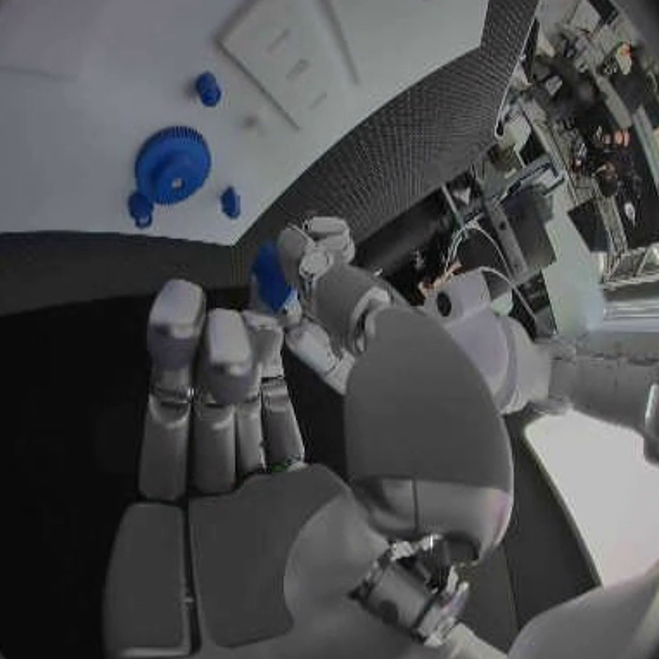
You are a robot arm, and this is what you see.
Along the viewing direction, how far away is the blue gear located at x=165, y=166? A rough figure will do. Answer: 12 cm
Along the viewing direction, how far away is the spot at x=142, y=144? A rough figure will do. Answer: 11 cm
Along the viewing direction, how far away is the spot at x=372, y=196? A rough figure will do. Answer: 44 cm
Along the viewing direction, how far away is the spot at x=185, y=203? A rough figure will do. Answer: 19 cm
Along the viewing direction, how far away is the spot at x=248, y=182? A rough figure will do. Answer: 22 cm
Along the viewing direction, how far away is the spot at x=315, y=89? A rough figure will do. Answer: 15 cm
